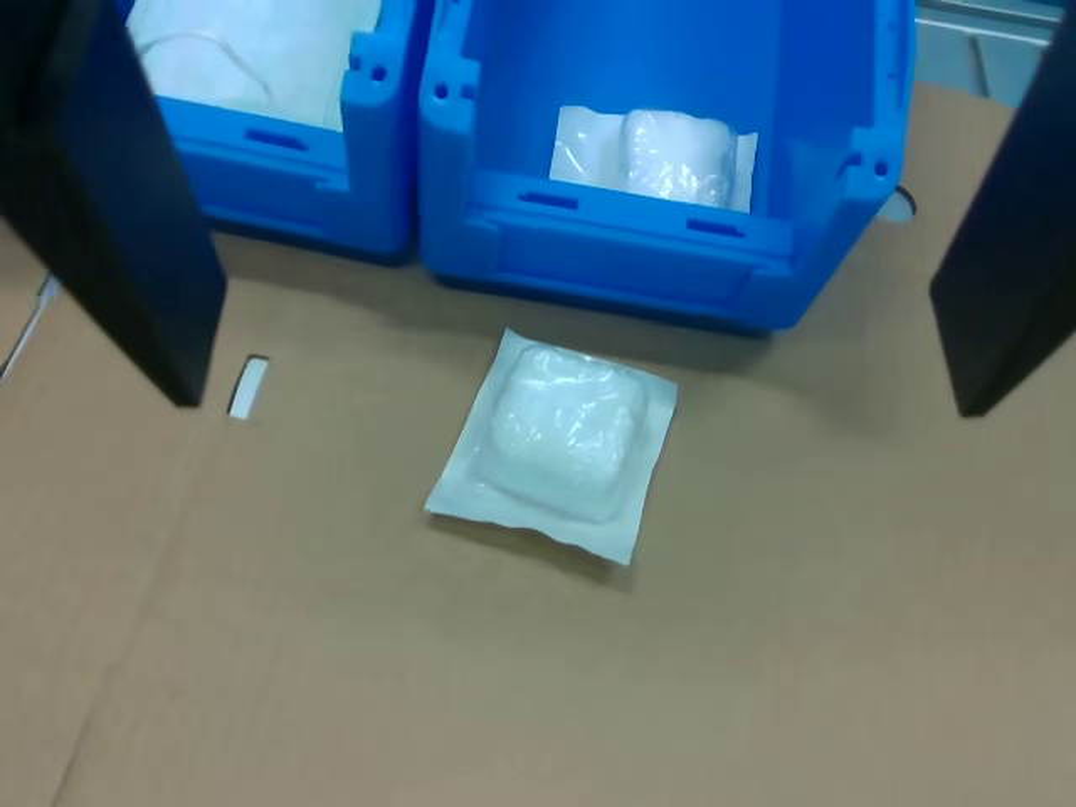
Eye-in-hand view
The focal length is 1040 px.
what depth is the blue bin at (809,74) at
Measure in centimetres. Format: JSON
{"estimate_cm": 41.2}
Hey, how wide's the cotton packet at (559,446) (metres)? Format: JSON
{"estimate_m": 0.069}
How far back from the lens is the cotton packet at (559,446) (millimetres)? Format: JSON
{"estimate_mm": 349}
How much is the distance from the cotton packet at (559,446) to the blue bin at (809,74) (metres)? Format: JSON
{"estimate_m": 0.186}
